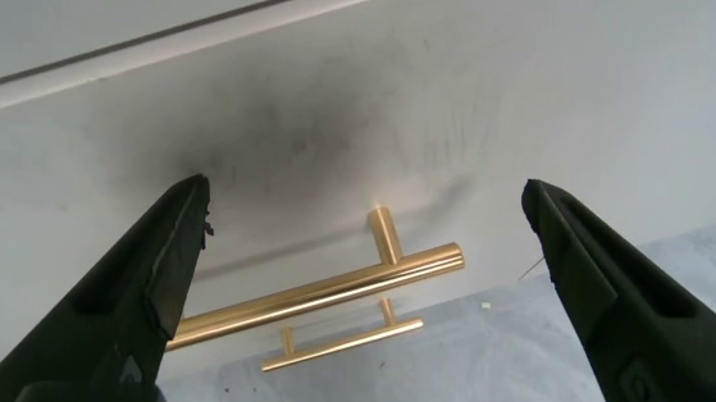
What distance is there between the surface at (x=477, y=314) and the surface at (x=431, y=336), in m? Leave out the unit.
0.075
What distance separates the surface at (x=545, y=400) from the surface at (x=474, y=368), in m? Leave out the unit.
0.093
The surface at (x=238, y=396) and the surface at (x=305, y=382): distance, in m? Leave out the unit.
0.106
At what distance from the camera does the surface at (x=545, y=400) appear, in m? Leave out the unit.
0.557
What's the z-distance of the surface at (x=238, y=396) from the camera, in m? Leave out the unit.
0.630
